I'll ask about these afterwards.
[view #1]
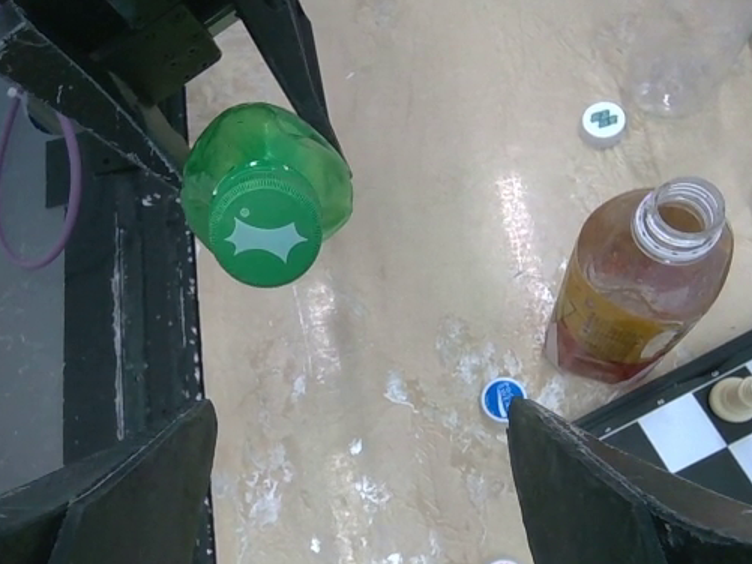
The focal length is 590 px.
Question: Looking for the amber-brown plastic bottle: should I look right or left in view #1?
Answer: Right

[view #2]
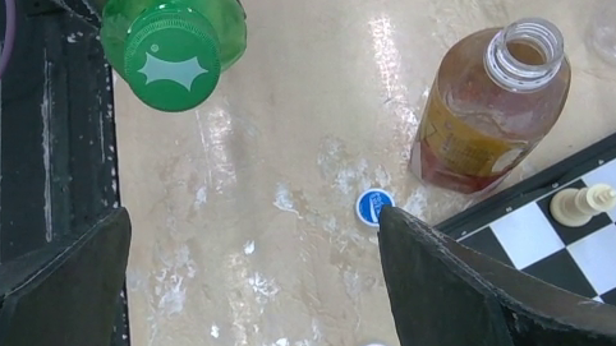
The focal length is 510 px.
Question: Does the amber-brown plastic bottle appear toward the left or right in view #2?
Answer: Right

